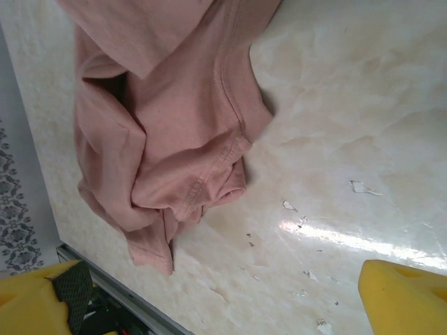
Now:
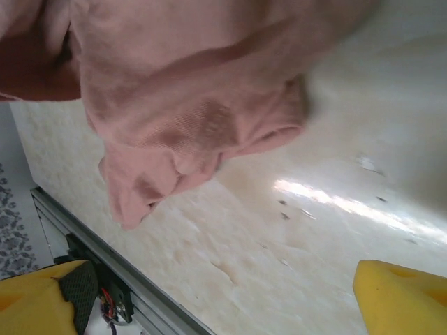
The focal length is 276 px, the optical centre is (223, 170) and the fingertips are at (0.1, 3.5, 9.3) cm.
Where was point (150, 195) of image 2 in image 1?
[161, 240]
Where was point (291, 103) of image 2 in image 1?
[236, 175]
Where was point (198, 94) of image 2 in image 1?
[184, 174]
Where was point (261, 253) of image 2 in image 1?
[241, 274]
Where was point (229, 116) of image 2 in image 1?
[203, 184]
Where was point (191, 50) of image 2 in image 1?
[178, 149]
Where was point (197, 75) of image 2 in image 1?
[182, 163]
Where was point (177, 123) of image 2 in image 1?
[174, 190]
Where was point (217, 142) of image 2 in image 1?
[197, 200]
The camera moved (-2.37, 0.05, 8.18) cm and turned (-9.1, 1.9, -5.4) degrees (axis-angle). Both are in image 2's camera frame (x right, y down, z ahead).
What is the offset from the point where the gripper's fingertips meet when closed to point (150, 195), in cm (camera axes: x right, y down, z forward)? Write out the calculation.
Match in image 1: (161, 240)
Lens distortion: small
With the camera's turn undone = (161, 240) rotated by (9.1, -1.9, 5.4) degrees = (149, 189)
Shift in y = 189 - 195 = -6 px, too small to triangulate
Depth by eye ≈ 22.1 cm
Right of the camera = (x - centre x) · depth / focal length = (150 - 223) · 22.1 / 276 = -5.8 cm
Down from the camera = (y - centre y) · depth / focal length = (195 - 170) · 22.1 / 276 = 2.0 cm
Offset = (right, down, depth) - fingertips = (-5.8, 2.0, 22.1) - (0.1, 3.5, 9.3) = (-5.9, -1.5, 12.8) cm
If I closed now, would that point be between the fingertips? no
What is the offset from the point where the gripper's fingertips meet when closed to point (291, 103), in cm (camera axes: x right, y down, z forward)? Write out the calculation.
Match in image 1: (236, 175)
Lens distortion: small
With the camera's turn undone = (236, 175) rotated by (9.1, -1.9, 5.4) degrees = (228, 132)
Shift in x = 228 - 291 = -63 px
Pixels from centre = 228 - 223 = 5 px
Depth = (focal length · move right - pixels from centre · move ahead) / shift = (276 · (-2.37) - 5 · 8.18) / (-63) = (-654.12 - 40.9) / (-63) = -695.02 / (-63) = 11.0 cm
Right of the camera = (x - centre x) · depth / focal length = (291 - 223) · 11.0 / 276 = 2.7 cm
Down from the camera = (y - centre y) · depth / focal length = (103 - 170) · 11.0 / 276 = -2.7 cm
Offset = (right, down, depth) - fingertips = (2.7, -2.7, 11.0) - (0.1, 3.5, 9.3) = (2.6, -6.2, 1.7) cm
If I closed now, would that point be between the fingertips? no
